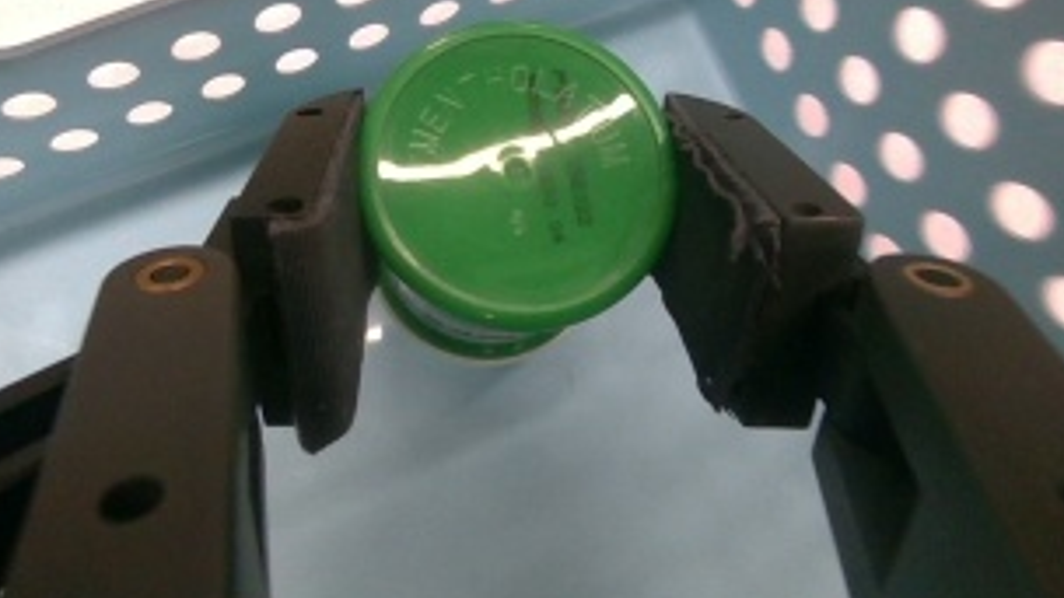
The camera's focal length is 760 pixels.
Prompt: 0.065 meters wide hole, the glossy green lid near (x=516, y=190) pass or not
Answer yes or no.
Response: yes

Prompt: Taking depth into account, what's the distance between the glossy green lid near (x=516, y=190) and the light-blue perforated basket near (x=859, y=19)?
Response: About 7.6 centimeters.

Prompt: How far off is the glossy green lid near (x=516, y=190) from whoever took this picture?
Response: It's roughly 9.0 centimeters from the lens.

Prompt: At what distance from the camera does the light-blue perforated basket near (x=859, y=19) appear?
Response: Its depth is about 12.6 centimeters.

